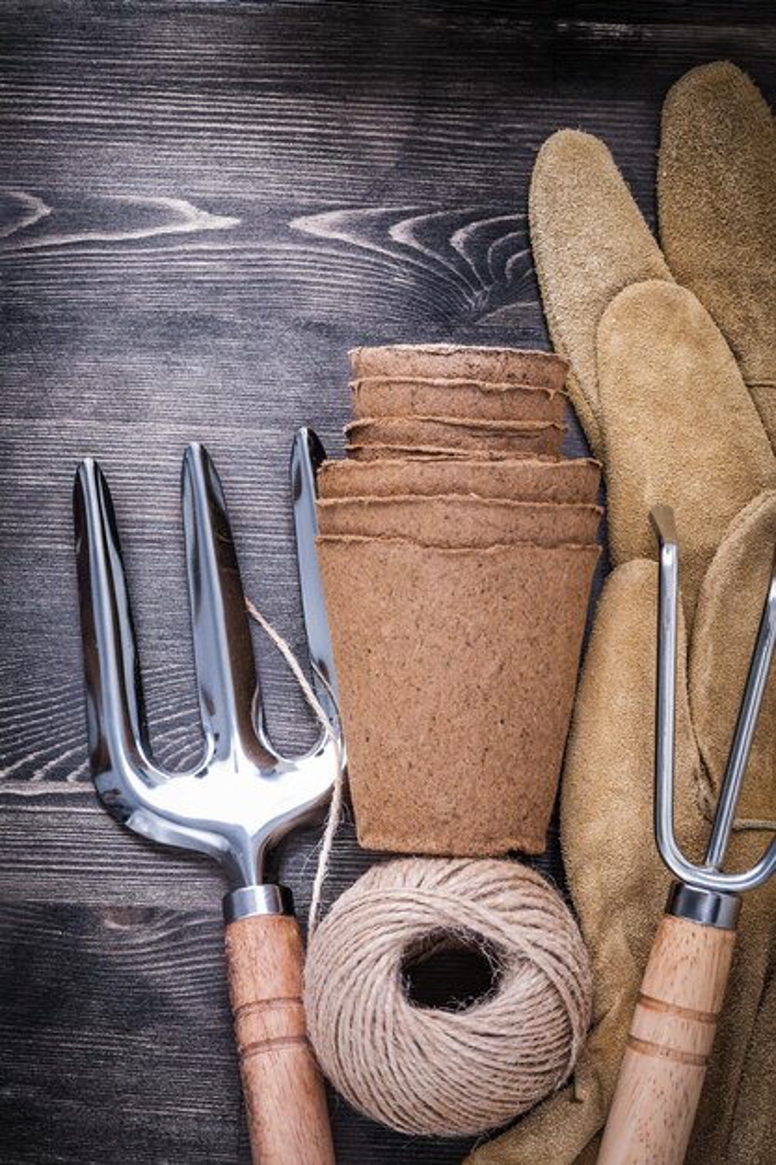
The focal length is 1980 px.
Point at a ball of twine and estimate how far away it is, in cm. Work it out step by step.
Pixel: (436, 1041)
Edge pixels: (313, 1041), (585, 951)
Size in the image = sqrt((585 - 313)^2 + (1041 - 951)^2) = 287 px
Real size: about 7.9 cm
Depth = focal length * real size / size in the image = 1980 * 7.9 / 287 = 54.5 cm
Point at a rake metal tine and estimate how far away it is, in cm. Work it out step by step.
Pixel: (665, 685)
Edge pixels: (665, 507), (676, 875)
Size in the image = sqrt((676 - 665)^2 + (875 - 507)^2) = 368 px
Real size: about 10.1 cm
Depth = focal length * real size / size in the image = 1980 * 10.1 / 368 = 54.3 cm
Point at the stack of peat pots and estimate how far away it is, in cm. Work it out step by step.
Pixel: (456, 594)
Edge pixels: (453, 855), (460, 348)
Size in the image = sqrt((460 - 453)^2 + (855 - 348)^2) = 507 px
Real size: about 14.3 cm
Depth = focal length * real size / size in the image = 1980 * 14.3 / 507 = 55.8 cm
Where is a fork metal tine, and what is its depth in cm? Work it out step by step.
Pixel: (107, 641)
Edge pixels: (88, 458), (114, 808)
Size in the image = sqrt((114 - 88)^2 + (808 - 458)^2) = 351 px
Real size: about 10.5 cm
Depth = focal length * real size / size in the image = 1980 * 10.5 / 351 = 59.2 cm
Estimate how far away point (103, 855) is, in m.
0.60
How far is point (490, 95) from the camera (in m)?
0.61
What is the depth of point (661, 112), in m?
0.60
